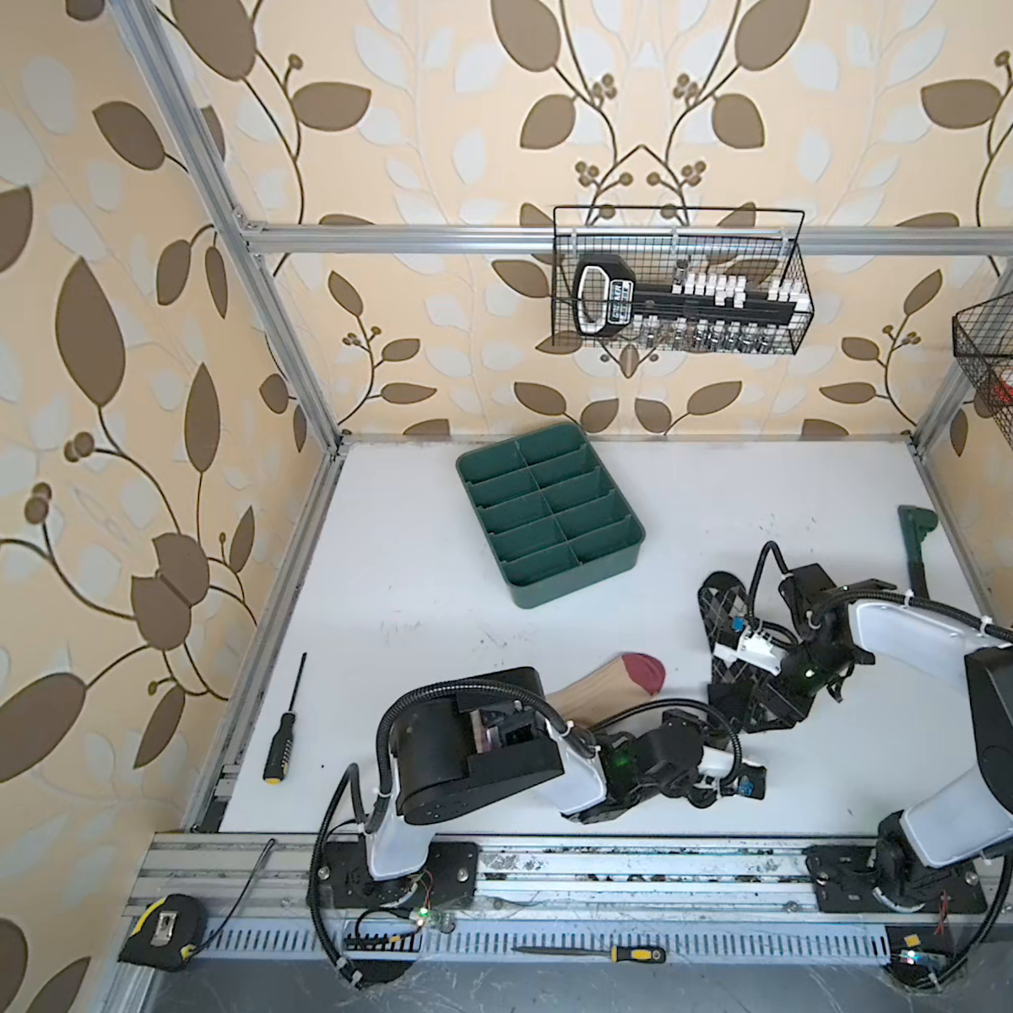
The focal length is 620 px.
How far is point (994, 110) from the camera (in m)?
0.81
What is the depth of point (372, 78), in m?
0.79
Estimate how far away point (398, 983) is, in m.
0.69
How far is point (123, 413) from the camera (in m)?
0.72
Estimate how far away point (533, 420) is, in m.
1.20
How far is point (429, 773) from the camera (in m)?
0.47
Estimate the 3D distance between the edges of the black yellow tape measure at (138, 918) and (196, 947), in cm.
7.5
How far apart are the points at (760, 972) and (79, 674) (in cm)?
81.6
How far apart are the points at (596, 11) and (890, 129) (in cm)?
41.2
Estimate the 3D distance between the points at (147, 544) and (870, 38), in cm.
108.5
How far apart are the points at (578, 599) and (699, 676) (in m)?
0.22
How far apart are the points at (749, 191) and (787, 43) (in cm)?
17.5
